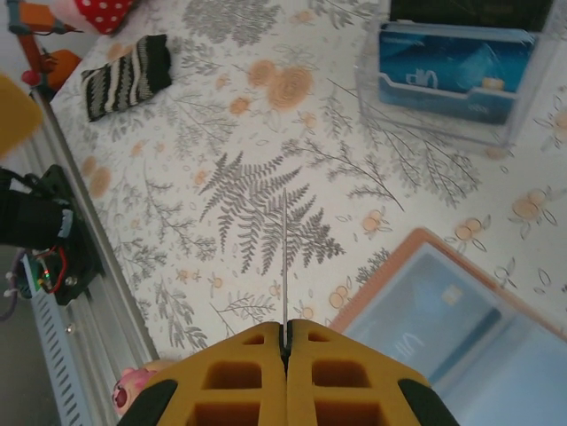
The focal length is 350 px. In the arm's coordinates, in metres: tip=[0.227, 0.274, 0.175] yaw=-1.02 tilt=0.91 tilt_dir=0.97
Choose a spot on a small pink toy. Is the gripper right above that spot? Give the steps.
Small pink toy: pixel (128, 386)
Spot straight below the gripper: (398, 337)
Error right in the picture ≈ -0.207 m
Error up in the picture ≈ -0.036 m
Picture right, in the arm's axes = (cos(yaw), sin(yaw)) = (cos(-1.02), sin(-1.02)) = (0.523, -0.852)
Picture up, in the arm's axes = (-sin(yaw), cos(yaw)) = (0.852, 0.523)
Move = error right · picture right + error up · picture up = -0.207 · (0.523, -0.852) + (-0.036) · (0.852, 0.523) = (-0.139, 0.158) m
Goal = tip + move = (0.227, 0.274) + (-0.139, 0.158) = (0.088, 0.432) m
Distance to move = √((-0.139)² + 0.158²) = 0.210 m
Lined up (within 0.02 m)? 0.210 ≥ 0.02, so no
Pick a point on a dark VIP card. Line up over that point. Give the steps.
Dark VIP card: pixel (526, 15)
Spot straight below the gripper: (398, 337)
Error right in the picture ≈ 0.098 m
Error up in the picture ≈ 0.167 m
Picture right, in the arm's axes = (cos(yaw), sin(yaw)) = (cos(-1.02), sin(-1.02)) = (0.523, -0.852)
Picture up, in the arm's axes = (-sin(yaw), cos(yaw)) = (0.852, 0.523)
Move = error right · picture right + error up · picture up = 0.098 · (0.523, -0.852) + 0.167 · (0.852, 0.523) = (0.194, 0.004) m
Goal = tip + move = (0.227, 0.274) + (0.194, 0.004) = (0.421, 0.278) m
Distance to move = √(0.194² + 0.004²) = 0.194 m
Lined up before moving (within 0.02 m)? 0.194 ≥ 0.02, so no
